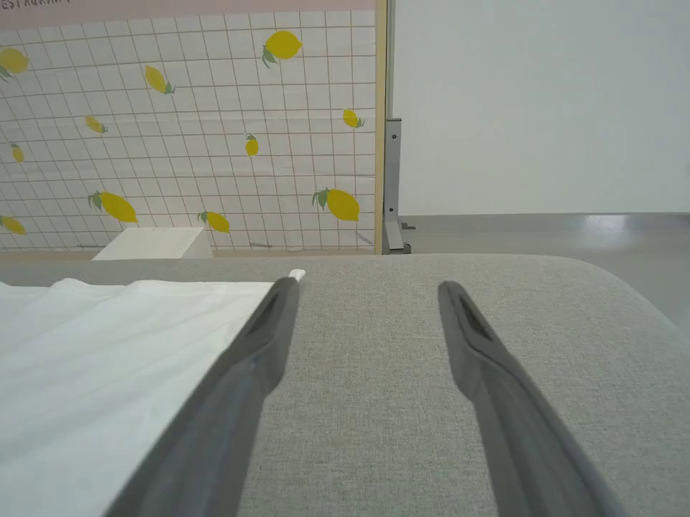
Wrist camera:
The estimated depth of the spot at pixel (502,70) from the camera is 84 centimetres.
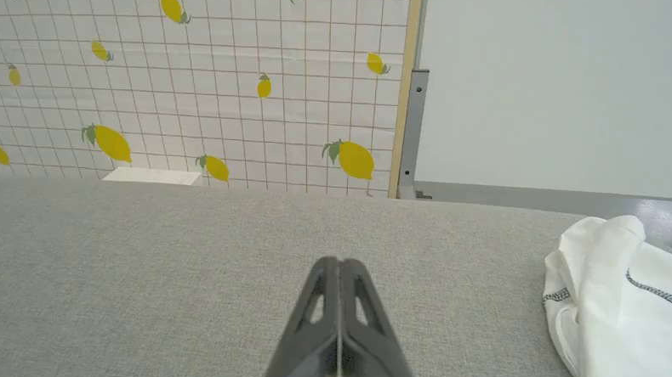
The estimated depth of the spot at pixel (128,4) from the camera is 88 centimetres.
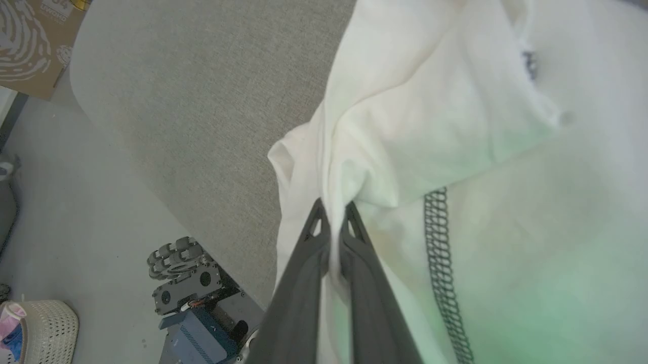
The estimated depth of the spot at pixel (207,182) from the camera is 18 centimetres.
